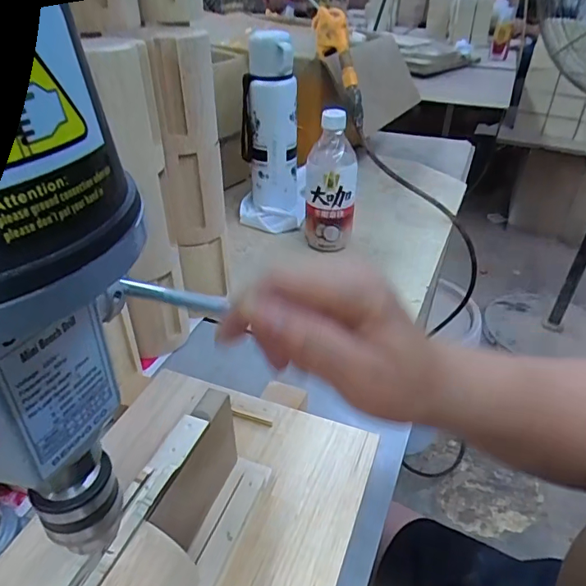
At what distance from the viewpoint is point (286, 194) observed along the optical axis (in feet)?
2.462

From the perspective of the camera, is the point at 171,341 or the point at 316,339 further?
the point at 171,341

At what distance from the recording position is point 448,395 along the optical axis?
212mm

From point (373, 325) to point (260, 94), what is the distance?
22.15 inches

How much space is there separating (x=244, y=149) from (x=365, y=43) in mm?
311

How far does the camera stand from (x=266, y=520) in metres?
0.332

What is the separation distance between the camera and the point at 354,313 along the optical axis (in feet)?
0.616

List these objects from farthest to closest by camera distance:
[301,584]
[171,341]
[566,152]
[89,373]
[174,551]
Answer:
[566,152]
[171,341]
[301,584]
[174,551]
[89,373]

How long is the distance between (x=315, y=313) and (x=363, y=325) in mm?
20

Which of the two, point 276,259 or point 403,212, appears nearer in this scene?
point 276,259

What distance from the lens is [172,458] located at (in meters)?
0.277

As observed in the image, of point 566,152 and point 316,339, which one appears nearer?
point 316,339

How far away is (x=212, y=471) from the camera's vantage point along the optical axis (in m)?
0.321

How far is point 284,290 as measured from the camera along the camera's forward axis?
0.185 m

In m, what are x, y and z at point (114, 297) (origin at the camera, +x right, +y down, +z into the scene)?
(-0.079, 0.002, 0.211)

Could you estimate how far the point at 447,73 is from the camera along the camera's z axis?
169.2cm

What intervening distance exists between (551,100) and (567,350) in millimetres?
1015

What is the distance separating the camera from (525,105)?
1.936m

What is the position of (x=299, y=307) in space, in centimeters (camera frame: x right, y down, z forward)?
(0.3, 0.6, 18.5)

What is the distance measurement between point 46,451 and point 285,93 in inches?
24.18

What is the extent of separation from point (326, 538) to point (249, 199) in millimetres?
558

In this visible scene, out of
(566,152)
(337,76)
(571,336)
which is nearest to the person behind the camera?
(337,76)

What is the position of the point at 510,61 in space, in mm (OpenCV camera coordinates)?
(911, -973, 2009)
